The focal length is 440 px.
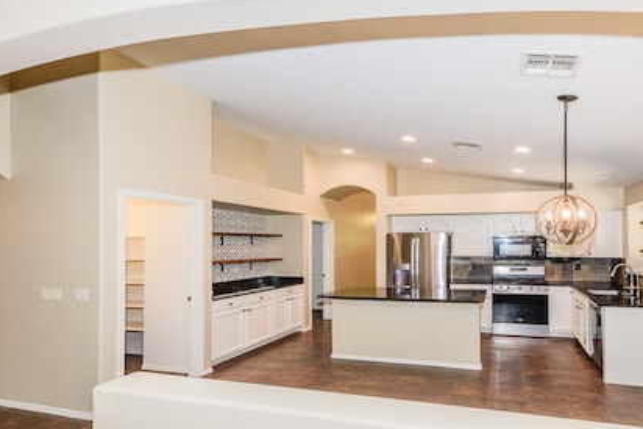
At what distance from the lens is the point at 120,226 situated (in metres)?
4.03

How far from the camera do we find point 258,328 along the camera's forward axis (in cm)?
625

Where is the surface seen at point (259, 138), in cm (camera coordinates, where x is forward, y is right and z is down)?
(728, -93, -118)

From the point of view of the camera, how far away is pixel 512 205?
22.3 feet

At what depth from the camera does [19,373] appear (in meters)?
4.17

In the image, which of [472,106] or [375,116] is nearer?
[472,106]

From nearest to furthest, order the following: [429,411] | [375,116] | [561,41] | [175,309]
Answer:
[429,411], [561,41], [375,116], [175,309]

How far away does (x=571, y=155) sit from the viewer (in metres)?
4.64

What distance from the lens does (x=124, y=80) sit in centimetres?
417

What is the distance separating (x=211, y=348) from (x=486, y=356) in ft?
11.2

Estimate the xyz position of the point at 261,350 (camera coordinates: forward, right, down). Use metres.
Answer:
(6.20, -0.82, 1.93)

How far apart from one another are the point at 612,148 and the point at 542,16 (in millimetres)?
2723

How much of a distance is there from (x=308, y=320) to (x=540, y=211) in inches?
204

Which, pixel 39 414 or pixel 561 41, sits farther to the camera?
pixel 39 414

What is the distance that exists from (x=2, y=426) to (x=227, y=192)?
3008mm

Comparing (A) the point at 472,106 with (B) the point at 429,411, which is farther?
(A) the point at 472,106

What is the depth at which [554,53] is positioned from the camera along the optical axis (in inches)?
90.9

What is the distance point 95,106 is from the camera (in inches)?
156

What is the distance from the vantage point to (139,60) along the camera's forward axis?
4.13m

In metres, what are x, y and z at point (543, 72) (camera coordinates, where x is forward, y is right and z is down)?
(2.53, 1.31, -0.82)

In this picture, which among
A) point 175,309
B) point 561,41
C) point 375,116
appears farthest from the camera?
point 175,309

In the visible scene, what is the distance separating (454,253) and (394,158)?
2.03 metres

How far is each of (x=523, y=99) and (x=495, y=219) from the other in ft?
14.7
